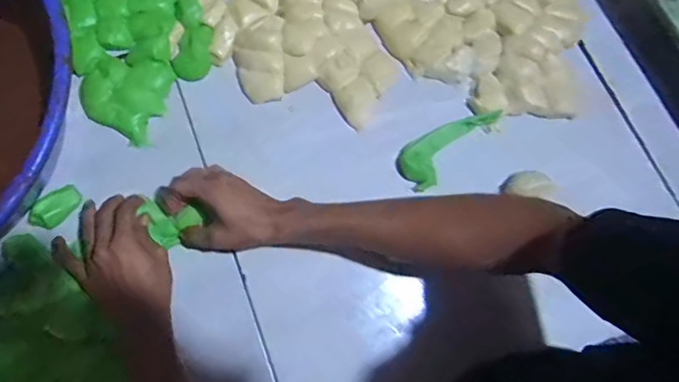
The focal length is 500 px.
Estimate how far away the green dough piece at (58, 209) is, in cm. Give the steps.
Edge pixels: (32, 225), (77, 188)
True span ≈ 6.4 cm
Span in pixels = √((77 - 32)² + (225 - 188)²) = 58 px
Depth = focal length × true span / span in pixels = 500 × 6.4 / 58 = 55.2 cm
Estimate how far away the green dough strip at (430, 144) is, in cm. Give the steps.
Edge pixels: (497, 110), (417, 192)
True span ≈ 13.5 cm
Span in pixels = √((497 - 417)² + (192 - 110)²) = 115 px
Depth = focal length × true span / span in pixels = 500 × 13.5 / 115 = 58.7 cm
